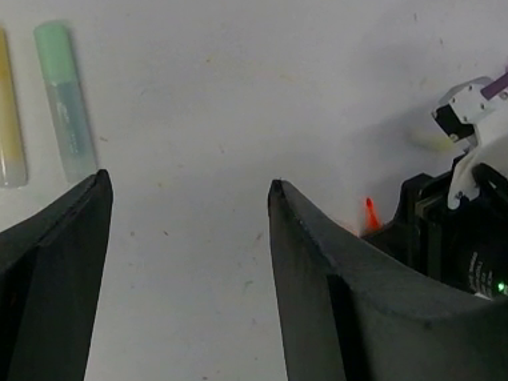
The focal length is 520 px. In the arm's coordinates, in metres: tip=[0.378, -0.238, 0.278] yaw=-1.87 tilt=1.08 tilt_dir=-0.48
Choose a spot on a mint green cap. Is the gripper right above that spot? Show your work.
Mint green cap: at (51, 33)
Going straight down, the gripper lands at: (97, 205)
Offset right in the image ≈ -0.042 m
Offset up in the image ≈ 0.124 m
Image right, in the arm's axes = (cos(yaw), sin(yaw)) = (cos(-1.87), sin(-1.87)) = (-0.295, -0.956)
Image up, in the arm's axes = (-sin(yaw), cos(yaw)) = (0.956, -0.295)
Move = offset right · image right + offset up · image up = -0.042 · (-0.295, -0.956) + 0.124 · (0.956, -0.295) = (0.131, 0.004) m
Target = tip + move = (0.378, -0.238) + (0.131, 0.004) = (0.509, -0.234) m
Length of the move = √(0.131² + 0.004²) = 0.131 m
Lined up (within 0.02 m)? 0.131 ≥ 0.02, so no
